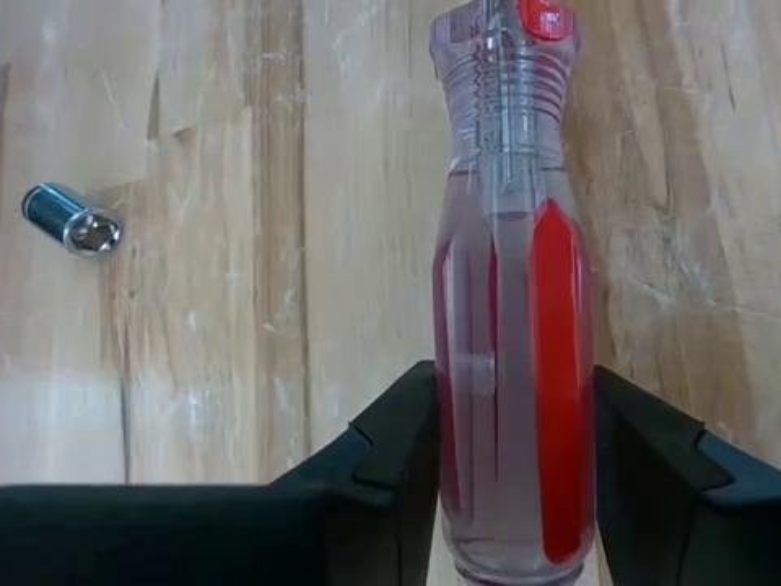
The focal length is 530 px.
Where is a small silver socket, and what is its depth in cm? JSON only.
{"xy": [69, 218], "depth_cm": 16.1}
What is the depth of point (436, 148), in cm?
13.3
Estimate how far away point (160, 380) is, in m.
0.159
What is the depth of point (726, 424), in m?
0.103
